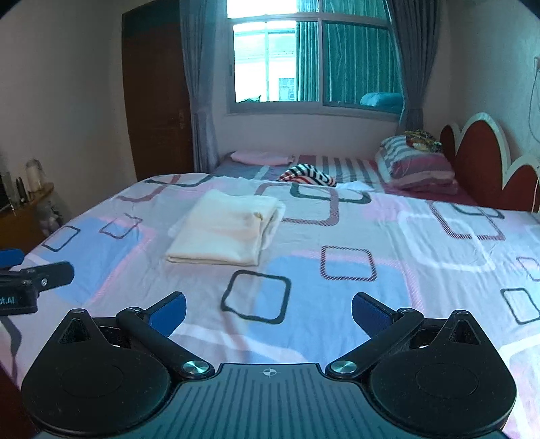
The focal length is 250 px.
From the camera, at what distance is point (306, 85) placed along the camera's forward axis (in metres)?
1.98

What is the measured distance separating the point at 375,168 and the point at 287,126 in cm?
83.6

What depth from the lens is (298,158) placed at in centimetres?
206.1

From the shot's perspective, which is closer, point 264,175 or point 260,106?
point 264,175

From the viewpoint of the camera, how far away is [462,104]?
1402mm

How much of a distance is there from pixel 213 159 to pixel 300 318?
2.12 metres

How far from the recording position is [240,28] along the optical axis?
1761 millimetres

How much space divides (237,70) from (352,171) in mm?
1436

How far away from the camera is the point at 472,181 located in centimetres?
131.6

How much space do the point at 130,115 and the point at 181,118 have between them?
68.2 centimetres

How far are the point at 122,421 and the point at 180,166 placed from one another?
2601 mm

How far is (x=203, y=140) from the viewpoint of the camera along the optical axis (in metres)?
2.10

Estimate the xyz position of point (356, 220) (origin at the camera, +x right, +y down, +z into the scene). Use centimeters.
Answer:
(20.3, -3.5, 56.9)

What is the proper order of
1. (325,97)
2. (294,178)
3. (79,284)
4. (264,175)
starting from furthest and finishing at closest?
1. (325,97)
2. (264,175)
3. (294,178)
4. (79,284)

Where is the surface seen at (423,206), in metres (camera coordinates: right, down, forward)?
(0.452, -0.083, 0.640)

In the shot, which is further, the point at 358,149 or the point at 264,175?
the point at 358,149

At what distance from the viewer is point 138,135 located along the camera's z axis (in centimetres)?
228.6

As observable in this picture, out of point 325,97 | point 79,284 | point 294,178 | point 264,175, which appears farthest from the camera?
point 325,97

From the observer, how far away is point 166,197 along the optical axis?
710 millimetres

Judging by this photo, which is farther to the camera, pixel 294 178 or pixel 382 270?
pixel 294 178

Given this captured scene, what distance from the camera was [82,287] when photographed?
1.163 feet

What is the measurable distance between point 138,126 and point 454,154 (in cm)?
298.9

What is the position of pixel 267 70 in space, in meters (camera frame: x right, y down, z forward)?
(-0.019, -1.530, 1.987)
